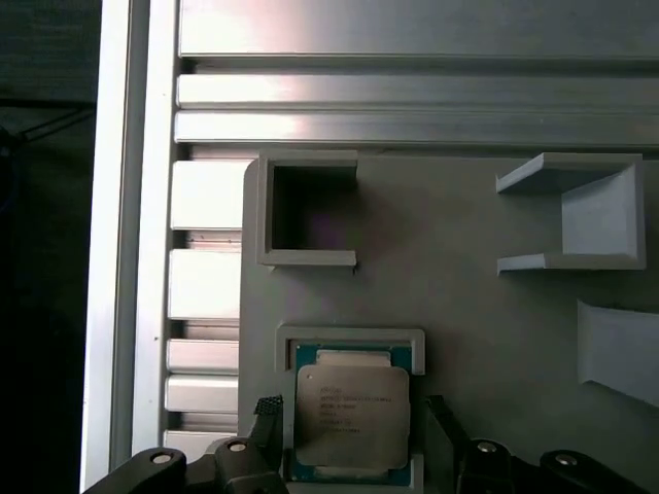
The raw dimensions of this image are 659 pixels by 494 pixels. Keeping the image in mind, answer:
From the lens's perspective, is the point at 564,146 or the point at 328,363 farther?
the point at 564,146

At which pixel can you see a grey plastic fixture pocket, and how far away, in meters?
(350, 336), 0.159 meters

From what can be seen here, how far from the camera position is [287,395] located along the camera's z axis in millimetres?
166

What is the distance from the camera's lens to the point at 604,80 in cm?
18.0

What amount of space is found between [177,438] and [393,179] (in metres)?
0.147

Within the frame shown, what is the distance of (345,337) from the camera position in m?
0.159

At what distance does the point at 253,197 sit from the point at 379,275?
0.208ft

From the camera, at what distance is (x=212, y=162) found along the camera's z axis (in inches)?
7.24

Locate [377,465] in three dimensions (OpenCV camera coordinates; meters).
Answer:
(0.019, 0.081, 0.153)

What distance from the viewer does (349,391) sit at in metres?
0.154

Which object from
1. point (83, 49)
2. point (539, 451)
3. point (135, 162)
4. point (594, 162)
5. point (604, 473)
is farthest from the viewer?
point (83, 49)

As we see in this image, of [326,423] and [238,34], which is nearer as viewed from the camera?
[326,423]

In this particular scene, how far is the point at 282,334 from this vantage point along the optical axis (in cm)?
16.0

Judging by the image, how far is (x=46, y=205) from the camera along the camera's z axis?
3.467 ft

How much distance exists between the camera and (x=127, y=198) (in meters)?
0.185

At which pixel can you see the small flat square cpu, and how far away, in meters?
(350,417), 0.153 meters

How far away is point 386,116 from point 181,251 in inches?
4.31

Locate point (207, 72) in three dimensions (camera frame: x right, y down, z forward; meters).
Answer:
(-0.056, -0.084, 0.190)

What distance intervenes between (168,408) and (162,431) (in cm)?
1.1
